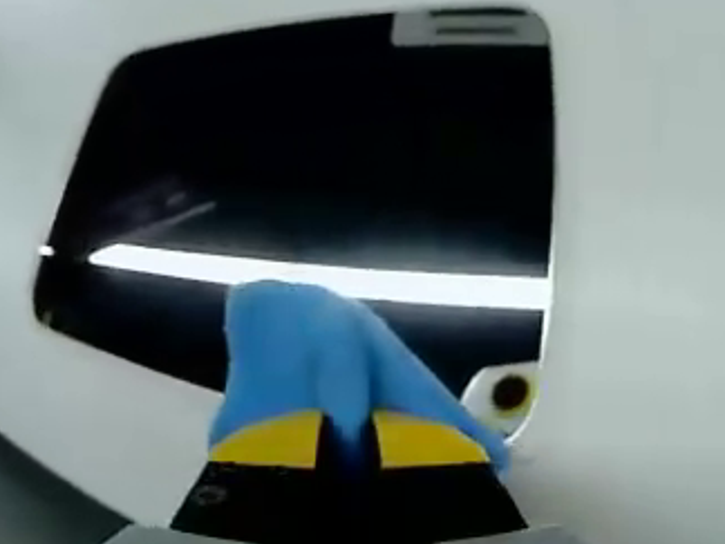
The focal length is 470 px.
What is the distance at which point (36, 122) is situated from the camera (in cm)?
25.5

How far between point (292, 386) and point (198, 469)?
6.7 centimetres

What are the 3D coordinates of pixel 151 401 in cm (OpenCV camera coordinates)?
(-8.1, 5.3, 16.8)

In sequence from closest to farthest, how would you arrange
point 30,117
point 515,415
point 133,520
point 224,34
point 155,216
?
point 515,415
point 133,520
point 155,216
point 224,34
point 30,117

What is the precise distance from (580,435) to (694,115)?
116mm

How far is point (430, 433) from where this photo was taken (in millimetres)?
105

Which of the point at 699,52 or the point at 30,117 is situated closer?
the point at 699,52

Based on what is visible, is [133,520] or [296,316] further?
[133,520]

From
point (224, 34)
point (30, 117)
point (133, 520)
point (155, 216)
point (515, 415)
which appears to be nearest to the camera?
point (515, 415)

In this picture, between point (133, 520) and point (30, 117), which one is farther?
point (30, 117)

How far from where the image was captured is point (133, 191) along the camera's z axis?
7.74 inches

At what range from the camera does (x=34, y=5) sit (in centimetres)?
33.5

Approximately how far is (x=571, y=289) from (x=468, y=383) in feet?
0.14

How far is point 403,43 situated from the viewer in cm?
17.3

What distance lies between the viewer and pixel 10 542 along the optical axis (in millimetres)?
171

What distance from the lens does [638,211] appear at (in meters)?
0.13

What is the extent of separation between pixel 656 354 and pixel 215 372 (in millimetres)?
144

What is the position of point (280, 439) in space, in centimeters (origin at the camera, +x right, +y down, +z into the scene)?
(-1.7, 3.7, 9.8)

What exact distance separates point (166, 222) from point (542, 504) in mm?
174

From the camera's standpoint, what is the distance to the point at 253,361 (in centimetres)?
13.0

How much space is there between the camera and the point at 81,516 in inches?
6.47

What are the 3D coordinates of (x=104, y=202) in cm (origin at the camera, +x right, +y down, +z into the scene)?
(-12.4, -3.0, 20.1)

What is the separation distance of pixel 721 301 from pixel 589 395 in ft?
0.17
